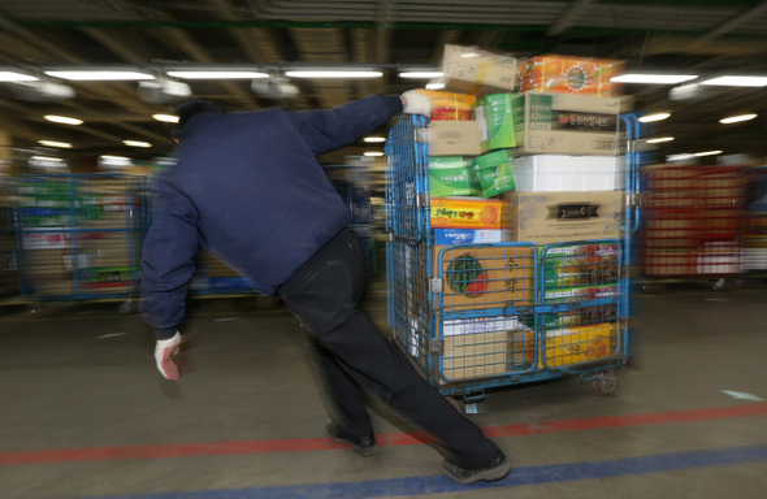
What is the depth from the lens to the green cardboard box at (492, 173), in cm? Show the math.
Opposite edges: (488, 152), (500, 193)
Actual size across the view ≈ 28.9 cm
Size in the image = √((500 - 488)² + (193 - 152)²) = 43 px
Focal length ≈ 440 px
Distance from the camera = focal length × actual size / size in the image = 440 × 28.9 / 43 = 295.7 cm
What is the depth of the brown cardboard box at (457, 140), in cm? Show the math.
Opposite edges: (427, 138), (480, 138)
Actual size across the view ≈ 36.1 cm
Size in the image = 480 - 427 = 53 px
Distance from the camera = focal length × actual size / size in the image = 440 × 36.1 / 53 = 299.7 cm
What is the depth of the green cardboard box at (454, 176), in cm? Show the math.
Opposite edges: (429, 184), (479, 184)
Actual size across the view ≈ 35.8 cm
Size in the image = 479 - 429 = 50 px
Distance from the camera = focal length × actual size / size in the image = 440 × 35.8 / 50 = 315.0 cm
